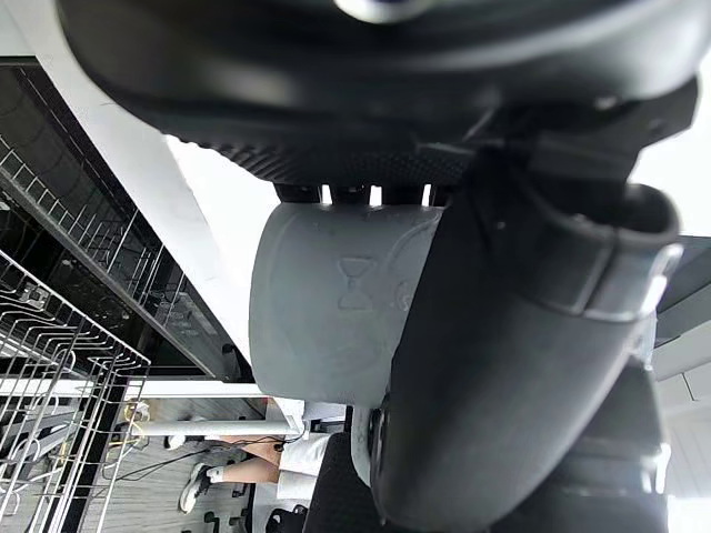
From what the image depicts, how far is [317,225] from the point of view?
92 millimetres

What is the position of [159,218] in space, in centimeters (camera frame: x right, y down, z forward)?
(-14.0, -4.1, 21.5)

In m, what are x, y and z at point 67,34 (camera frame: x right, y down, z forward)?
(-0.040, -0.032, 0.042)

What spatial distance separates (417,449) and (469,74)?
59mm

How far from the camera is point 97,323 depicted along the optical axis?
1.535ft

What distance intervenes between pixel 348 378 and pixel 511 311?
0.054 meters

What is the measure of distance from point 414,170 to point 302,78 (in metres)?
0.032

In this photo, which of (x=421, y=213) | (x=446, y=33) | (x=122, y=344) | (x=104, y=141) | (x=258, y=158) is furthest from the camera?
(x=122, y=344)

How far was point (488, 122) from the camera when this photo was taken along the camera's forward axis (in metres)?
0.046

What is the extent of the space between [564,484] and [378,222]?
71mm

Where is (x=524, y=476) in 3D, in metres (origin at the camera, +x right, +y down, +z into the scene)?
(0.026, 0.033, 0.055)

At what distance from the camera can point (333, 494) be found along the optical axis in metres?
0.119

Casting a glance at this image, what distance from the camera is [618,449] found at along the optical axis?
63 millimetres

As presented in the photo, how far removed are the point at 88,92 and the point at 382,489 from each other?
19.6 centimetres

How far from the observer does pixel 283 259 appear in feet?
0.296

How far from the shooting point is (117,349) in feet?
1.755

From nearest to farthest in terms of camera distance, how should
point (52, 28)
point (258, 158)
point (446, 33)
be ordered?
point (446, 33) < point (258, 158) < point (52, 28)

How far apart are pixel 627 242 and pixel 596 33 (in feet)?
0.076

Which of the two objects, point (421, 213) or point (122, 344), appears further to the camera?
point (122, 344)

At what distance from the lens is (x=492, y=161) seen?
46mm

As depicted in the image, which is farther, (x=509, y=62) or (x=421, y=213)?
(x=421, y=213)

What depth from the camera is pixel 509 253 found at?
44 mm
